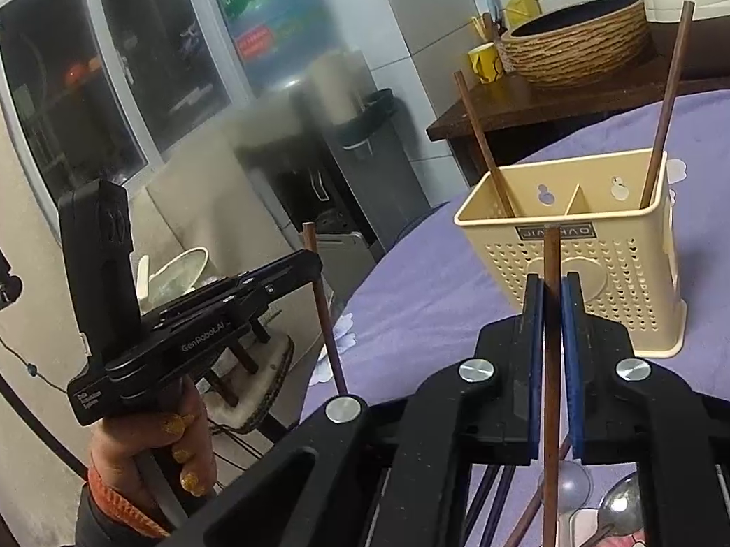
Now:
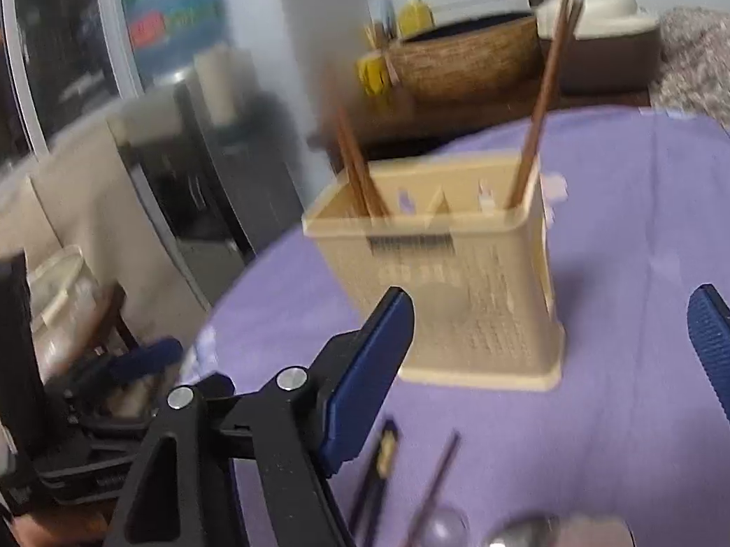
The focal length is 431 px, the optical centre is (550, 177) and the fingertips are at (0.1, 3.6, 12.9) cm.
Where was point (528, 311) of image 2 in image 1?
[659, 290]
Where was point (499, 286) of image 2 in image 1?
[634, 270]
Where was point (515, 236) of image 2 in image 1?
[648, 224]
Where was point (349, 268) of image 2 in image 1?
[496, 259]
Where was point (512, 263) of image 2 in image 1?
[646, 249]
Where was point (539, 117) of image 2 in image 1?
[665, 114]
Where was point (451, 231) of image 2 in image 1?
[594, 224]
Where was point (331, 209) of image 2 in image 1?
[475, 205]
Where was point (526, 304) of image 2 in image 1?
[657, 285]
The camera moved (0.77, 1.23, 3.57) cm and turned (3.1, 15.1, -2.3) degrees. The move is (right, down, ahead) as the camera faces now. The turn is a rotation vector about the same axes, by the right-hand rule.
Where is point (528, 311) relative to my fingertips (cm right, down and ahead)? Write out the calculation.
Match in image 1: (659, 290)
Lens distortion: too large to triangulate
Depth by eye ≈ 24.4 cm
Right of the camera ≈ -1.3 cm
Down from the camera ≈ 7.9 cm
From the fingertips = (right, down, depth) - fingertips = (-1.3, 7.9, 24.4) - (0.1, 3.6, 12.9) = (-1.4, 4.3, 11.5) cm
Would the fingertips close on that exact spot? no
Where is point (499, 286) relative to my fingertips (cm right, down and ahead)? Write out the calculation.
Match in image 1: (634, 270)
Lens distortion: too large to triangulate
Depth by eye ≈ 23.1 cm
Right of the camera ≈ -2.8 cm
Down from the camera ≈ 6.0 cm
From the fingertips = (right, down, depth) - fingertips = (-2.8, 6.0, 23.1) - (0.1, 3.6, 12.9) = (-2.9, 2.4, 10.2) cm
Would the fingertips close on that exact spot? no
